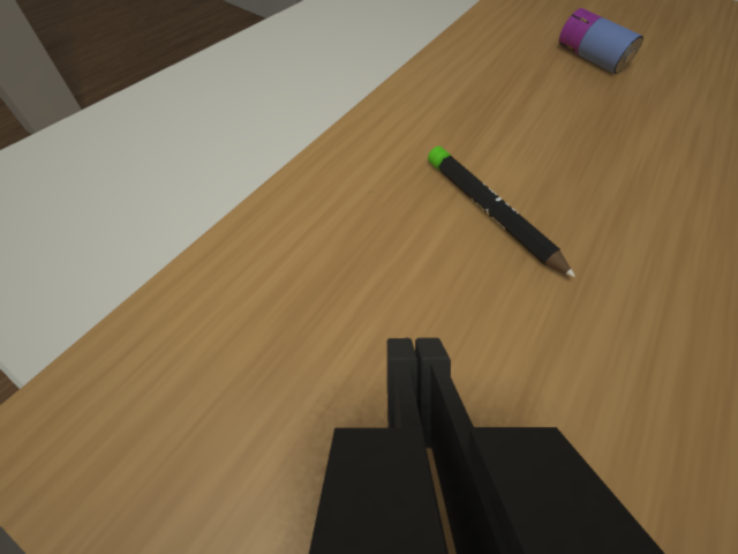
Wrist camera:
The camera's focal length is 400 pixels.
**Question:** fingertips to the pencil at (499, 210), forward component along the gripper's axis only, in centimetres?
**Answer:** 8.8cm

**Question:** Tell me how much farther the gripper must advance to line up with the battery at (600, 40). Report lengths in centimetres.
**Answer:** 19.5cm

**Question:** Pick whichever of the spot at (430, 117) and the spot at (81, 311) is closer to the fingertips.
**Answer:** the spot at (81, 311)

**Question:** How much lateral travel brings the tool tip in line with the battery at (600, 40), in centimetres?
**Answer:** right 14.7cm

